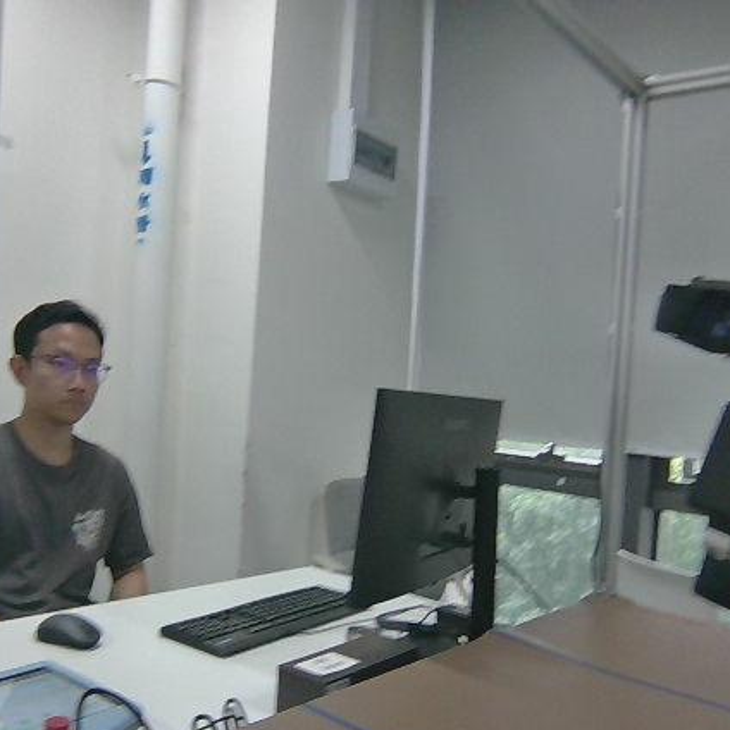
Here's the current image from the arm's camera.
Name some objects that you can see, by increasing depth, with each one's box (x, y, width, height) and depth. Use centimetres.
1. black computer monitor: [348, 389, 155, 219]; 124.1 cm
2. black computer mouse: [36, 613, 66, 36]; 124.6 cm
3. black keyboard: [160, 585, 196, 73]; 136.9 cm
4. gray electrical box: [327, 108, 71, 90]; 281.8 cm

